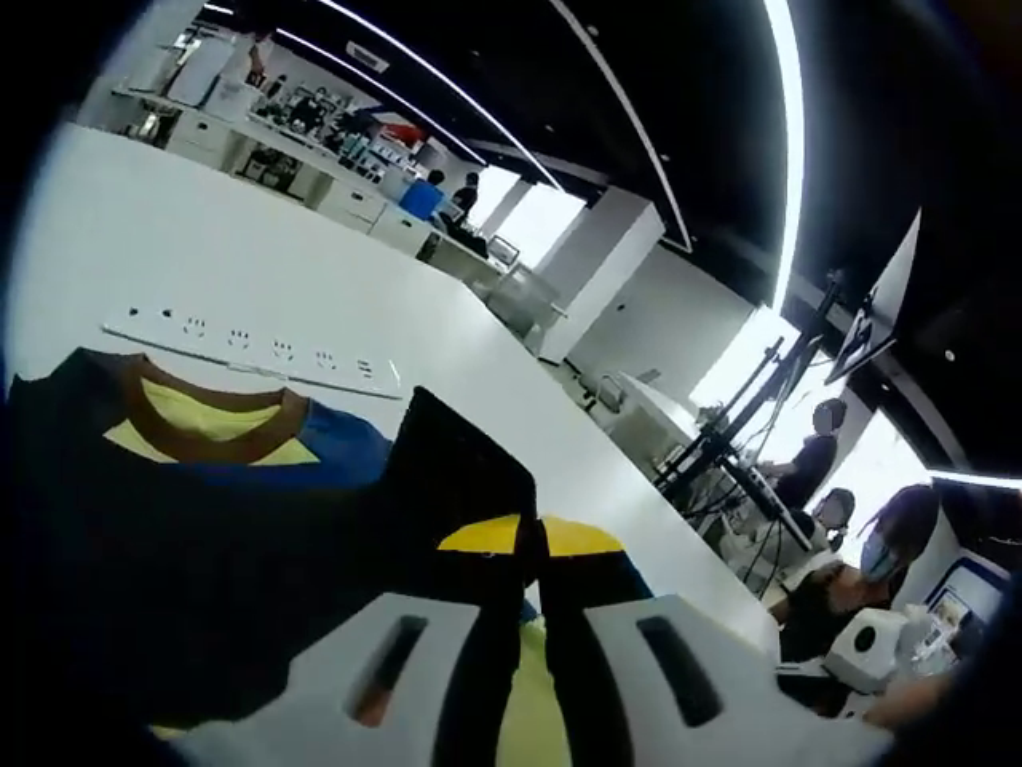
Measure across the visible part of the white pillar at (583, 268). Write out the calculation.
Physical size ≈ 90.7 cm
Edges: (559, 249), (614, 294)
Apparent size = √((614 − 559)² + (294 − 249)²) = 71 px
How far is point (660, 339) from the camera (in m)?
4.45
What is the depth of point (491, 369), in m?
0.52
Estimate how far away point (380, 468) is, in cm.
20.2
